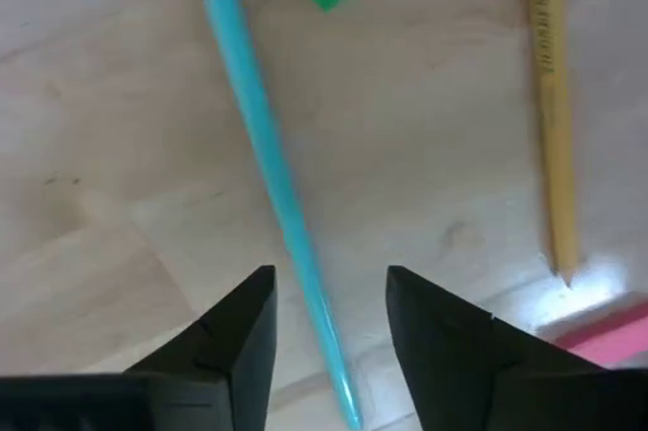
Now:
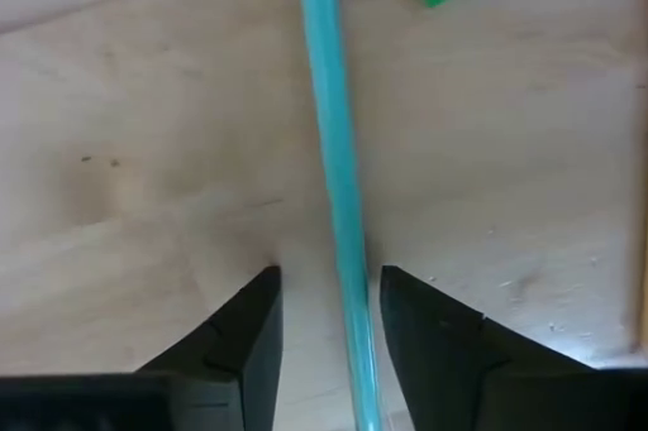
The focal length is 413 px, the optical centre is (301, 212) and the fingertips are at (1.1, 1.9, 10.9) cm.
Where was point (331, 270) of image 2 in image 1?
[280, 248]
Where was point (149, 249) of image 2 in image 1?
[120, 249]
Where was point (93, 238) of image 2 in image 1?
[68, 246]
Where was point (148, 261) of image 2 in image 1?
[120, 259]
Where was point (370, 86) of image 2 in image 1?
[286, 83]
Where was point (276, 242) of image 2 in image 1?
[227, 228]
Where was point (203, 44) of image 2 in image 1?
[134, 68]
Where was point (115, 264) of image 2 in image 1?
[92, 266]
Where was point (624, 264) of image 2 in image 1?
[534, 203]
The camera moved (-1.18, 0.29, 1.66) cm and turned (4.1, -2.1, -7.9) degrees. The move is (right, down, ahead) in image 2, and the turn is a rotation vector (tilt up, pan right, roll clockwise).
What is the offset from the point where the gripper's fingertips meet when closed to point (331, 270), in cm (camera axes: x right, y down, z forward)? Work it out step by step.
Same point in image 1: (280, 248)
Lens distortion: small
Without the rotation = (280, 248) rotated by (-4.1, 2.1, 7.9) degrees = (288, 276)
Shift in x = 288 − 331 = -43 px
Pixels from centre = 288 − 301 = -13 px
Depth = (focal length × move right − pixels from centre × move ahead) ÷ shift = (413 × (-1.18) − (-13) × 1.66) ÷ (-43) = (-487.34 − (-21.58)) ÷ (-43) = -465.76 ÷ (-43) = 10.8 cm
Right of the camera = (x − centre x) × depth ÷ focal length = (331 − 301) × 10.8 ÷ 413 = 0.8 cm
Down from the camera = (y − centre y) × depth ÷ focal length = (270 − 212) × 10.8 ÷ 413 = 1.5 cm
From the fingertips = (right, down, depth) − fingertips = (0.8, 1.5, 10.8) − (1.1, 1.9, 10.9) = (-0.3, -0.4, -0.1) cm
Is that point where the fingertips would close? yes
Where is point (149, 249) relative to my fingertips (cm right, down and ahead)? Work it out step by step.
Same point in image 1: (120, 249)
Lens distortion: small, but the parallax is too slight for a reliable depth
Depth by eye ≈ 10.4 cm
Right of the camera = (x − centre x) × depth ÷ focal length = (149 − 301) × 10.4 ÷ 413 = -3.8 cm
Down from the camera = (y − centre y) × depth ÷ focal length = (249 − 212) × 10.4 ÷ 413 = 0.9 cm
From the fingertips = (right, down, depth) − fingertips = (-3.8, 0.9, 10.4) − (1.1, 1.9, 10.9) = (-4.9, -1.0, -0.5) cm
Is that point where the fingertips would close? maybe
